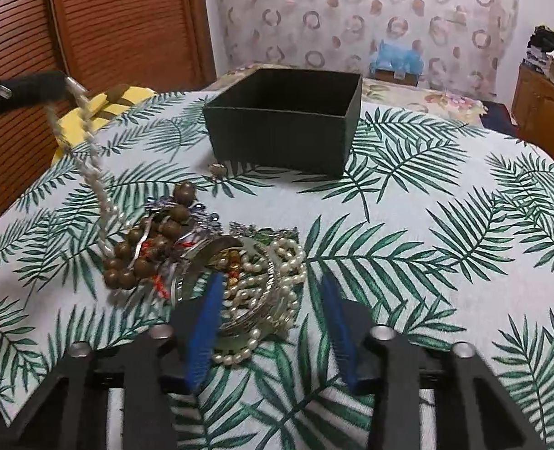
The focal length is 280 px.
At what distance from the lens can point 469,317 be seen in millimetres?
134

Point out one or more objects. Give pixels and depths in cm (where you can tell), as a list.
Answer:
- strand (91,157)
- palm-leaf tablecloth (446,230): 18.1 cm

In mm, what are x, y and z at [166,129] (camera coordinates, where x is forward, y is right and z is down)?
(337, -147, -125)

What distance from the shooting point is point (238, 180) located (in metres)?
0.24

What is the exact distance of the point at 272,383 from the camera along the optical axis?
0.13m

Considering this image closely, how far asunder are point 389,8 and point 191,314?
2171 millimetres

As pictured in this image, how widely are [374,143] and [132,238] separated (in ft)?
0.79

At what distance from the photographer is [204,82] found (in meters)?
1.34

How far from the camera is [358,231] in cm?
19.1

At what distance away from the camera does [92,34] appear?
2.125ft

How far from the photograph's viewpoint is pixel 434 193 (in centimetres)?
21.0

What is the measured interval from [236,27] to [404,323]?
2417 mm

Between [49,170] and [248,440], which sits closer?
[248,440]

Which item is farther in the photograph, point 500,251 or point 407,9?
point 407,9

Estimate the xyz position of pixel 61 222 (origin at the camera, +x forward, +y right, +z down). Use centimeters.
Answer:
(22.5, -22.0, 0.1)

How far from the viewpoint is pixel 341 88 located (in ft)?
0.94

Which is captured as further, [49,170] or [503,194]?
[49,170]

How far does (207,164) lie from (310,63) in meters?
2.06
